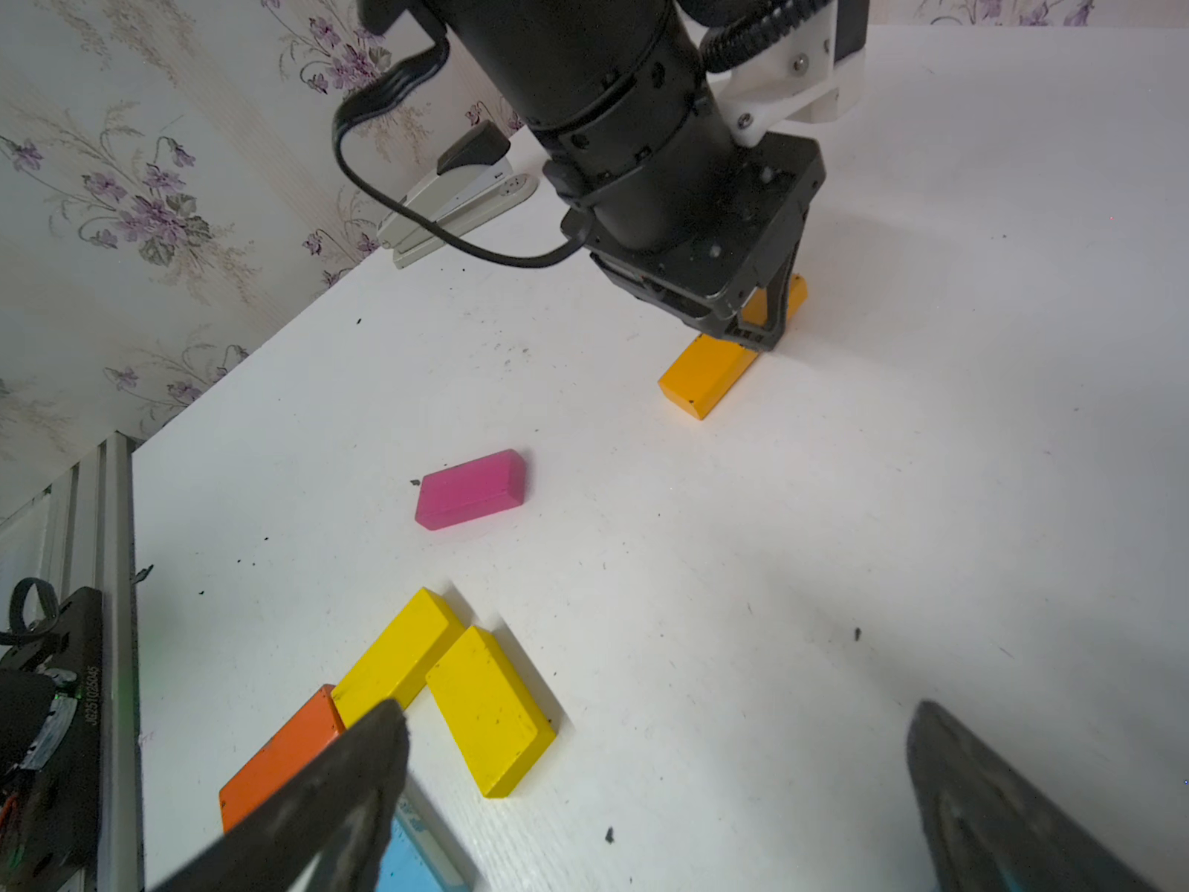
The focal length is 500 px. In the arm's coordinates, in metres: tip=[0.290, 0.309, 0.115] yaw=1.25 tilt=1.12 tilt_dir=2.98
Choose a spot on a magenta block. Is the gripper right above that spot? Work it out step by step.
Magenta block: at (471, 490)
Where the gripper would land: (746, 779)
Offset right in the picture ≈ -0.134 m
Offset up in the picture ≈ 0.128 m
Picture right, in the arm's axes = (cos(yaw), sin(yaw)) = (cos(1.25), sin(1.25)) = (0.315, 0.949)
Picture up, in the arm's axes = (-sin(yaw), cos(yaw)) = (-0.949, 0.315)
Move = offset right · picture right + offset up · picture up = -0.134 · (0.315, 0.949) + 0.128 · (-0.949, 0.315) = (-0.164, -0.087) m
Target = tip + move = (0.290, 0.309) + (-0.164, -0.087) = (0.126, 0.222) m
Distance to move = √((-0.164)² + (-0.087)²) = 0.186 m
Lined up (within 0.02 m)? 0.186 ≥ 0.02, so no
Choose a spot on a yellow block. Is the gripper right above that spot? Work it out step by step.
Yellow block: at (496, 719)
Where the gripper would land: (746, 779)
Offset right in the picture ≈ -0.097 m
Offset up in the picture ≈ 0.020 m
Picture right, in the arm's axes = (cos(yaw), sin(yaw)) = (cos(1.25), sin(1.25)) = (0.315, 0.949)
Picture up, in the arm's axes = (-sin(yaw), cos(yaw)) = (-0.949, 0.315)
Move = offset right · picture right + offset up · picture up = -0.097 · (0.315, 0.949) + 0.020 · (-0.949, 0.315) = (-0.050, -0.086) m
Target = tip + move = (0.290, 0.309) + (-0.050, -0.086) = (0.240, 0.223) m
Distance to move = √((-0.050)² + (-0.086)²) = 0.099 m
Lined up (within 0.02 m)? 0.099 ≥ 0.02, so no
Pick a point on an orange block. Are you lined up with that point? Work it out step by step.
Orange block: at (312, 726)
Where the gripper would land: (746, 779)
Offset right in the picture ≈ -0.196 m
Offset up in the picture ≈ 0.022 m
Picture right, in the arm's axes = (cos(yaw), sin(yaw)) = (cos(1.25), sin(1.25)) = (0.315, 0.949)
Picture up, in the arm's axes = (-sin(yaw), cos(yaw)) = (-0.949, 0.315)
Move = offset right · picture right + offset up · picture up = -0.196 · (0.315, 0.949) + 0.022 · (-0.949, 0.315) = (-0.083, -0.179) m
Target = tip + move = (0.290, 0.309) + (-0.083, -0.179) = (0.207, 0.130) m
Distance to move = √((-0.083)² + (-0.179)²) = 0.197 m
Lined up (within 0.02 m)? 0.197 ≥ 0.02, so no
